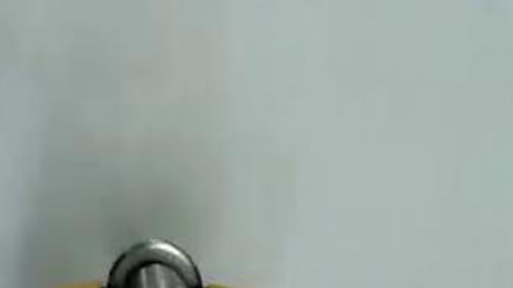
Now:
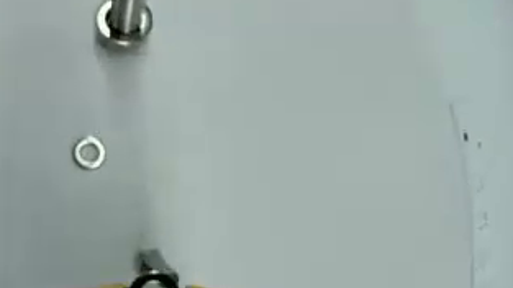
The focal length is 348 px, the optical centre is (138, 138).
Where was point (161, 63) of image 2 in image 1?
out of view
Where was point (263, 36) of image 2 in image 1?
[351, 286]
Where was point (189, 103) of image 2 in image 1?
out of view
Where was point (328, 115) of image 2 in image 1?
out of view
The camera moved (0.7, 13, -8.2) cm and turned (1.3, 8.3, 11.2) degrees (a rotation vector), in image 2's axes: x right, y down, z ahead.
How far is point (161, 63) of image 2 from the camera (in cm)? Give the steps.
Match in image 1: out of view, so can't triangulate
Depth ~ 21.9 cm
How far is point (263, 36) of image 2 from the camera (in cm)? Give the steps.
Match in image 1: (351, 286)
Lens distortion: too large to triangulate
Depth ~ 23.2 cm
